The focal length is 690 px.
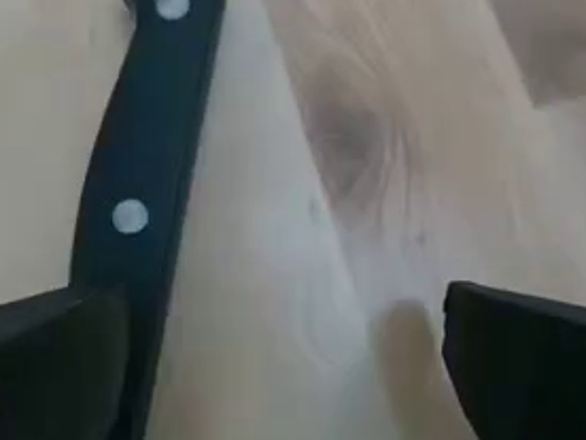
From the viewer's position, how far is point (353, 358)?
0.12 metres

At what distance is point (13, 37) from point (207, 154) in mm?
46

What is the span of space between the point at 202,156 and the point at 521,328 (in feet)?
0.22

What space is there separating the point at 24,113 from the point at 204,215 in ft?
0.13

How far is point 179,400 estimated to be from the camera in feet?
0.40

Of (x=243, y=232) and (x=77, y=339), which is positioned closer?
(x=77, y=339)

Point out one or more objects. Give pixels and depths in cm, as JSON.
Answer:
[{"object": "black-handled knife", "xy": [143, 145], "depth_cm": 11.8}]

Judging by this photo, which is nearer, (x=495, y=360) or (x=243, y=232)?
(x=495, y=360)

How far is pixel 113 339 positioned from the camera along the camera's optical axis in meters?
0.10

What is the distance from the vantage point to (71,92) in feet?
0.43

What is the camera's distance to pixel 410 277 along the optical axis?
5.08 inches

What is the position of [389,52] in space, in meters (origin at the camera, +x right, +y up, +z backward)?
(0.019, 0.033, -0.138)

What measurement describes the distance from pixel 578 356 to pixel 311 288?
5.5 centimetres

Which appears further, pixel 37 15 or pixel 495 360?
pixel 37 15

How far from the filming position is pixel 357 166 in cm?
13.2

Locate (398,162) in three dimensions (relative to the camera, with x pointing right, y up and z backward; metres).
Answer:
(0.020, 0.011, -0.133)

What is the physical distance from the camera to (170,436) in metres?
0.12

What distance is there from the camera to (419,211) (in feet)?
0.43
